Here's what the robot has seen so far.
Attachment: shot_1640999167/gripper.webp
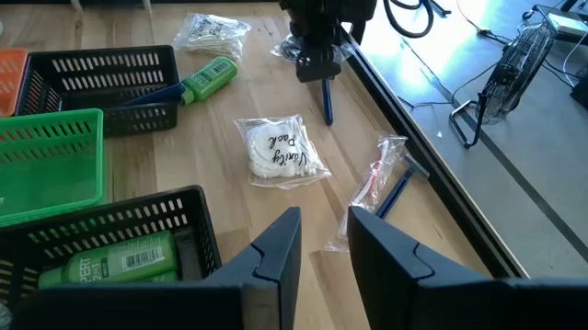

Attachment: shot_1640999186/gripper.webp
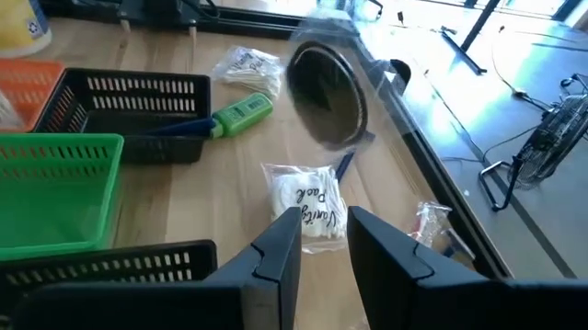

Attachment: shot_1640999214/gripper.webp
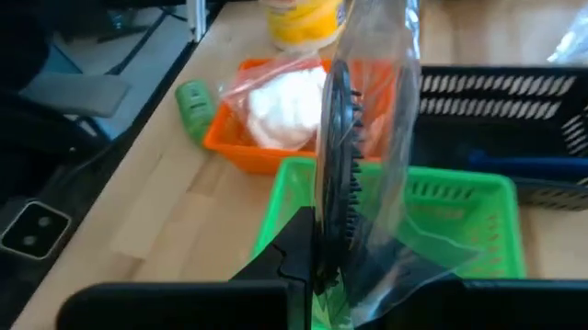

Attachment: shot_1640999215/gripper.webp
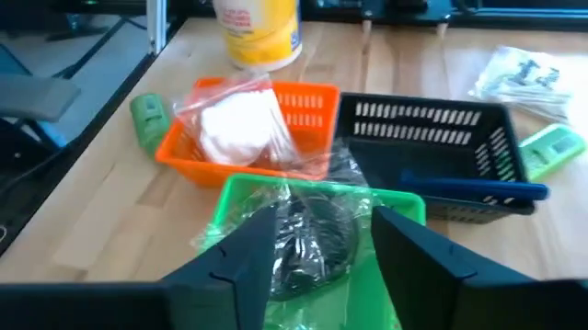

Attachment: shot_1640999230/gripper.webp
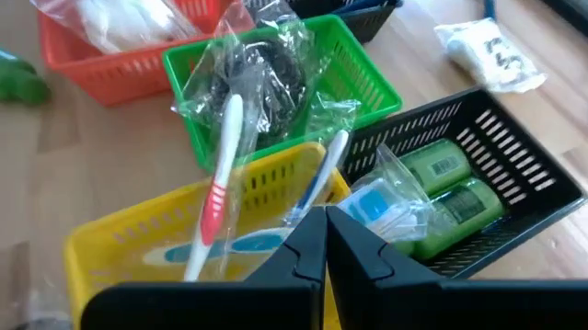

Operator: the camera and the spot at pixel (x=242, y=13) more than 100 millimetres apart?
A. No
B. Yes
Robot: B. Yes
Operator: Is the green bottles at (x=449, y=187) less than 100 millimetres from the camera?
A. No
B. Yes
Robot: A. No
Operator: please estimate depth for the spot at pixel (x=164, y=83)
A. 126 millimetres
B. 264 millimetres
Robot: B. 264 millimetres
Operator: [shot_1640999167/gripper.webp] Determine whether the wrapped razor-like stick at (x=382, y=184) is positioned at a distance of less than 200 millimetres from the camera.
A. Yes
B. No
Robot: B. No
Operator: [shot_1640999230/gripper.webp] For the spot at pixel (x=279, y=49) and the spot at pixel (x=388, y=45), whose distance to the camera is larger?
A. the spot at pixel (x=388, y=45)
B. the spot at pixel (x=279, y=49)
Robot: A. the spot at pixel (x=388, y=45)
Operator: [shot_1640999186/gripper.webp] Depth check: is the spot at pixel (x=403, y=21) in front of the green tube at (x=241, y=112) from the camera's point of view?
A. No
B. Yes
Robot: A. No
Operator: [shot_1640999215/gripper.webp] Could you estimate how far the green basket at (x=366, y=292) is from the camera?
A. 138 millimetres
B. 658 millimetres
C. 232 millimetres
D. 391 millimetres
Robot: C. 232 millimetres
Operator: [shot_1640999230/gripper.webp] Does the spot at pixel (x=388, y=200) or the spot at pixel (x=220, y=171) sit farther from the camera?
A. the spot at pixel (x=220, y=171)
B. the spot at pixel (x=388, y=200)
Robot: A. the spot at pixel (x=220, y=171)
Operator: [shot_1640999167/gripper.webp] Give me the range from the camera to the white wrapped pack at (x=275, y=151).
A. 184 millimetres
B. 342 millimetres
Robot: B. 342 millimetres
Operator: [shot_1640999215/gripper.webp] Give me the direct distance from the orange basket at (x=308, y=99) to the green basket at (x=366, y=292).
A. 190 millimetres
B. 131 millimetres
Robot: A. 190 millimetres
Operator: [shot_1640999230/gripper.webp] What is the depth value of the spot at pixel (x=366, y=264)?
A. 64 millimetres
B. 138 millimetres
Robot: A. 64 millimetres
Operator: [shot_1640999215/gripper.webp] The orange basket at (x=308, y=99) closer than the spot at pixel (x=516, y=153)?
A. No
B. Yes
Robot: A. No
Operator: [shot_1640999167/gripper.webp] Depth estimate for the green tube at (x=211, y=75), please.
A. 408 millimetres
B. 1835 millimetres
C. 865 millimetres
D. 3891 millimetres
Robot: A. 408 millimetres
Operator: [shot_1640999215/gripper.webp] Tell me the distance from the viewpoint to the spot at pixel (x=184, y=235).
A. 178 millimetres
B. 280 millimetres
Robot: B. 280 millimetres
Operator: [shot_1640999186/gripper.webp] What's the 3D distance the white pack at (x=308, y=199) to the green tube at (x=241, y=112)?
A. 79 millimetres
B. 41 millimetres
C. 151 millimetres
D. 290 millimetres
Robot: C. 151 millimetres
